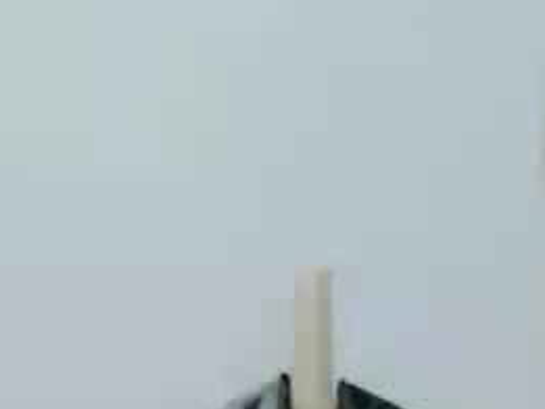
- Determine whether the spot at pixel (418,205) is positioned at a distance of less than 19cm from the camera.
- no
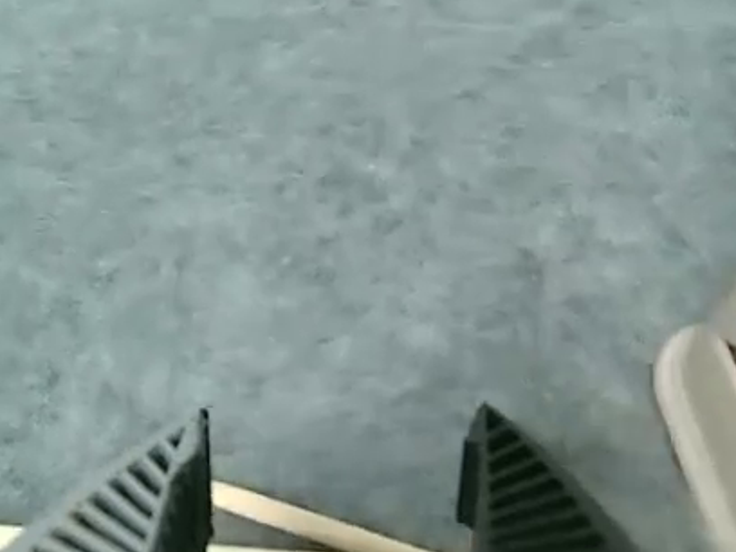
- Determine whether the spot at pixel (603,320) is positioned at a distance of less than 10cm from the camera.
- no
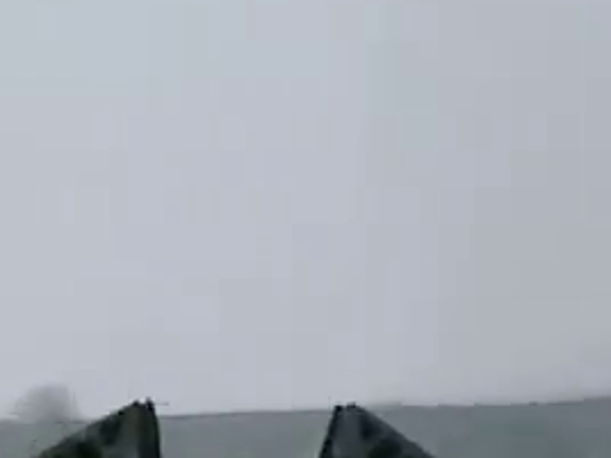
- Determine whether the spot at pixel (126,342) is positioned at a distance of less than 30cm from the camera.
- no
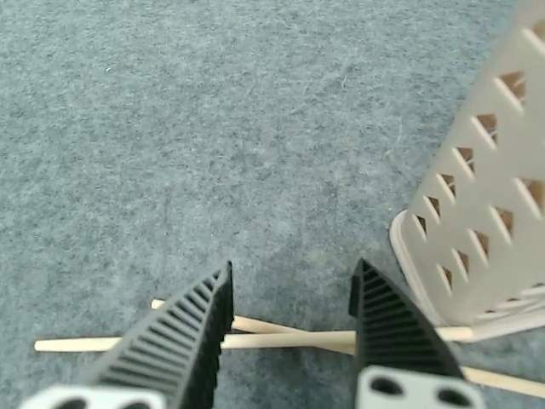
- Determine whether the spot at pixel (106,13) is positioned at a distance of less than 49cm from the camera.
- yes
